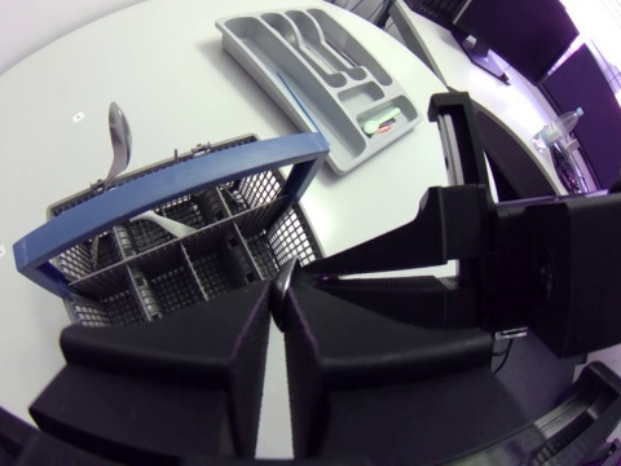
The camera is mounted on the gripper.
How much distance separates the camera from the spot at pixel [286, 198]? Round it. Approximately 11 inches.
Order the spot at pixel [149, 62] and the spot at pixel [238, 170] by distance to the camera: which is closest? The spot at pixel [238, 170] is the nearer one.
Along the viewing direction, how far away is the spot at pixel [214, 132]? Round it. Its depth is about 16 inches.
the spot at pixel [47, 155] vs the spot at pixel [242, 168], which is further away It would be the spot at pixel [47, 155].
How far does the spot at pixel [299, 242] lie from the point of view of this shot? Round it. I'd say 12 inches.
